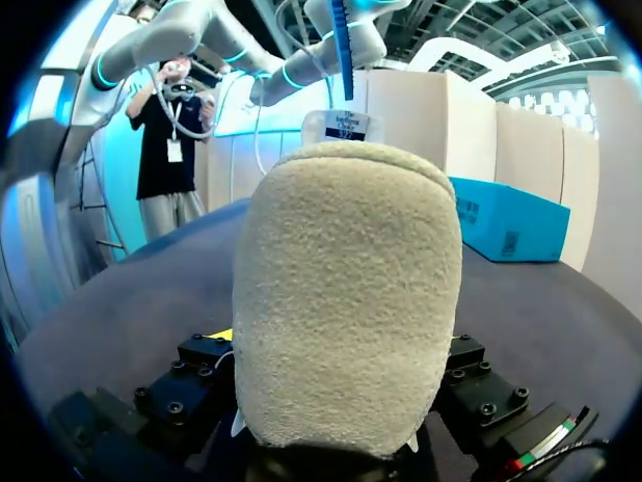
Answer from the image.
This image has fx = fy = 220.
**Which sits in front relative to the camera, the spot at pixel (218, 166) or the spot at pixel (485, 329)? Tell me briefly.**
The spot at pixel (485, 329), I think.

**What's the depth of the spot at pixel (475, 255) in this frame in inches? Answer in a sentence.**
It's 13.3 inches away.

**Does the spot at pixel (246, 172) lie farther from the camera than the spot at pixel (167, 350)?**
Yes

**How far does the camera sit from the spot at pixel (198, 284) in inches? Tell me briefly.**
Close to 8.6 inches.

**Guess how far the spot at pixel (503, 317) is from the lens. Give it in inches. Tell me briefly.**
About 6.4 inches from the camera.

**If you measured straight from the spot at pixel (485, 329) to the spot at pixel (198, 284) with a ruler, what would you get in inches? Answer in a sentence.**
It comes to 12.0 inches.

